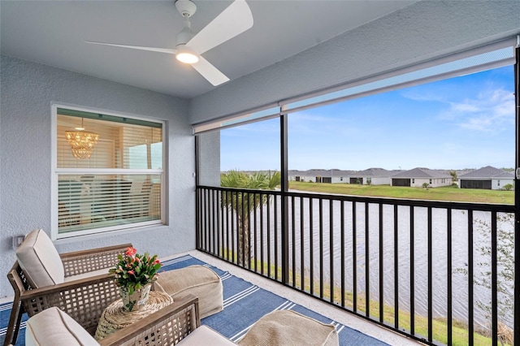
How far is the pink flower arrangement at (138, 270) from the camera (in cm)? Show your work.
Endpoints: (114, 280), (157, 256)
Physical size ≈ 29.0 cm
Size in the image = sqrt((157 - 114)^2 + (280 - 256)^2) = 49 px
Focal length ≈ 250 px
Depth = focal length * physical size / size in the image = 250 * 29.0 / 49 = 148.0 cm
